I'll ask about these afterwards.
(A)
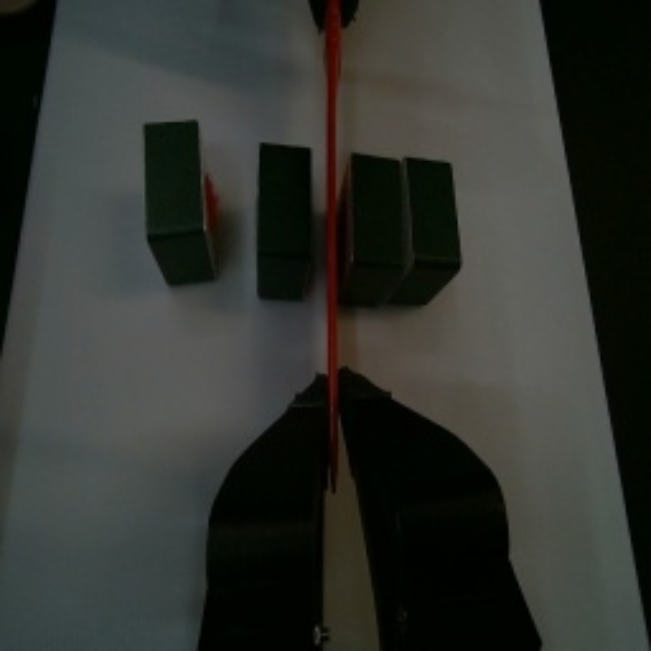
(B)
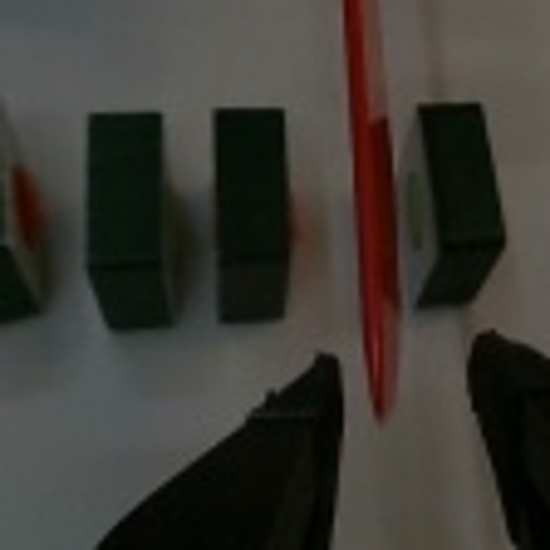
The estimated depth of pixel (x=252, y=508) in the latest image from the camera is 9.0 cm.
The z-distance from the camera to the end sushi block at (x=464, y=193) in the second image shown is 19.4 cm.
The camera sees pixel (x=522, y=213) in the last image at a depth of 23.0 cm.
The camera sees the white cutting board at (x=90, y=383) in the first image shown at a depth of 14.7 cm.
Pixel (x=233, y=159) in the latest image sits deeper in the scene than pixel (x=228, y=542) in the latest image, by 11.1 cm.
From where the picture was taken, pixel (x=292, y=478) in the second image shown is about 9.6 cm away.
